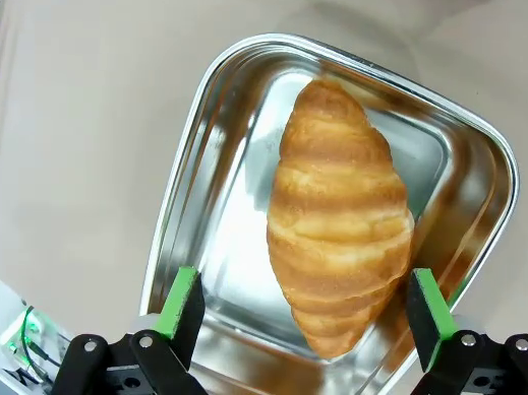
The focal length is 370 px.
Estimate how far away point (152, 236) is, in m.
0.212
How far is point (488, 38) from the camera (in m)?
0.160
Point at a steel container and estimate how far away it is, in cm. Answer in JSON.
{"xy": [199, 172], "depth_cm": 15.6}
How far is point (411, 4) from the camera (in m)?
0.161
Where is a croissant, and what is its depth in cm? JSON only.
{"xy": [338, 212], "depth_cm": 14.9}
